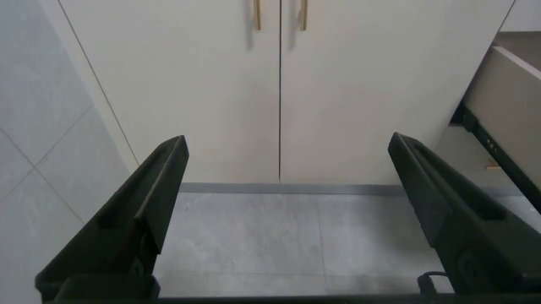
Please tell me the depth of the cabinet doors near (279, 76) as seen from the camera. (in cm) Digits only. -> 57.8
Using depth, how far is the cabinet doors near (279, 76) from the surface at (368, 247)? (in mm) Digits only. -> 535
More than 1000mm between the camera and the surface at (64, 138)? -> no
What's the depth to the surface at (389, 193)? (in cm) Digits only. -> 89.1
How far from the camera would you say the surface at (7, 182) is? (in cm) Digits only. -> 44.5
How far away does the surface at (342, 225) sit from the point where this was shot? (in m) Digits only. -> 0.824
